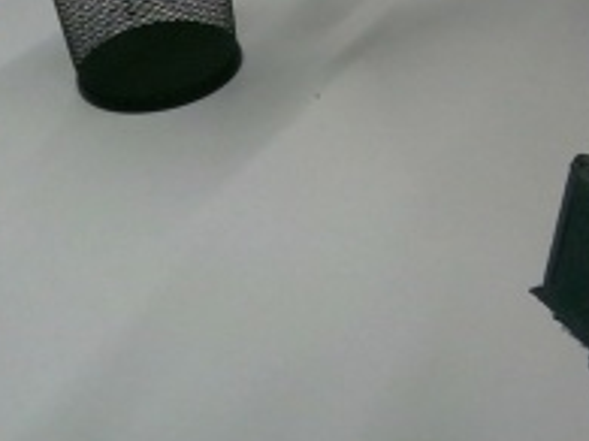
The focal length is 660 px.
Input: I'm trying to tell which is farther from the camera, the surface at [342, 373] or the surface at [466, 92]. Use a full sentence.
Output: Of the pair the surface at [342, 373] and the surface at [466, 92], the one farther out is the surface at [466, 92].
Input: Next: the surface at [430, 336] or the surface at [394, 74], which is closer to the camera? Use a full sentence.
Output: Measured from the camera, the closer of the surface at [430, 336] and the surface at [394, 74] is the surface at [430, 336].
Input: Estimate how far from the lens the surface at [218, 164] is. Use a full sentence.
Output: The distance between the lens and the surface at [218, 164] is 25.8 cm.
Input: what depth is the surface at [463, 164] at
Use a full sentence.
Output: Relative to the camera, the surface at [463, 164] sits at a depth of 24.8 cm.
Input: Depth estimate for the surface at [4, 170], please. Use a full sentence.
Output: The camera is separated from the surface at [4, 170] by 26.5 cm.
